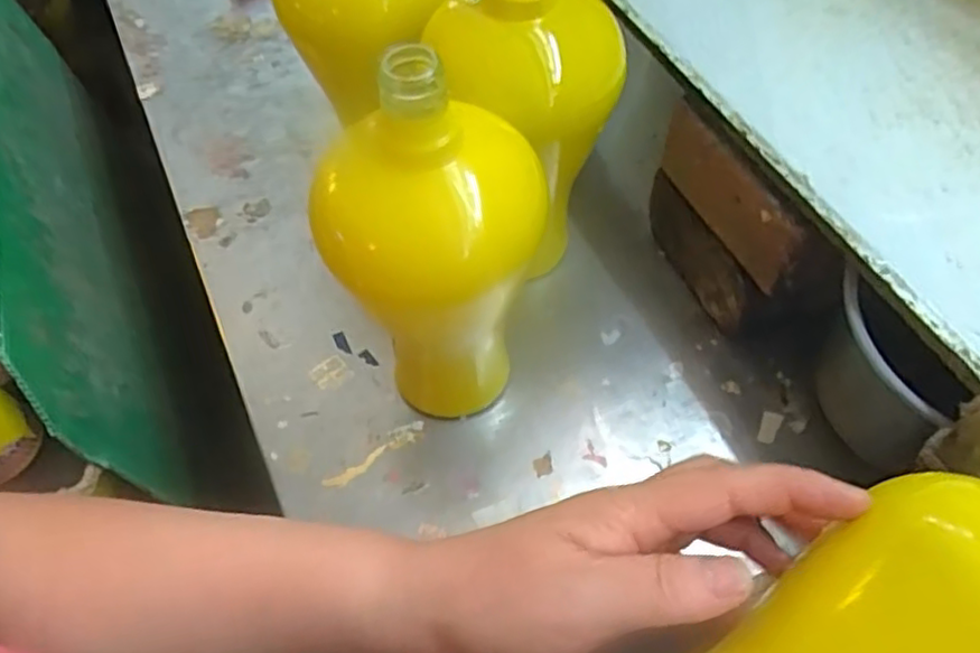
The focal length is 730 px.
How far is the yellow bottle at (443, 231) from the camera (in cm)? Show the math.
Opposite edges: (344, 131), (500, 398)
Real size: about 15.3 cm
Size in pixels = sqrt((500 - 344)^2 + (398 - 131)^2) = 309 px
Distance from the camera = focal length * real size / size in pixels = 730 * 15.3 / 309 = 36.1 cm
